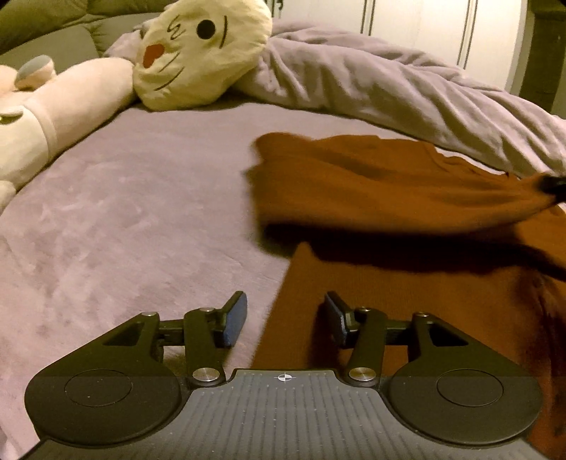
> Could you estimate how far the mauve bed cover at (124, 219) is from the camera?
[A] 21.3 cm
[B] 31.8 cm
A
> Could you estimate how far point (226, 298) is from the camera?
[A] 5.2 cm
[B] 16.7 cm
[C] 11.3 cm
[D] 7.6 cm
B
> Could you estimate how far point (76, 281) is from the camera?
[A] 5.5 cm
[B] 9.4 cm
[C] 3.2 cm
[D] 16.0 cm
D
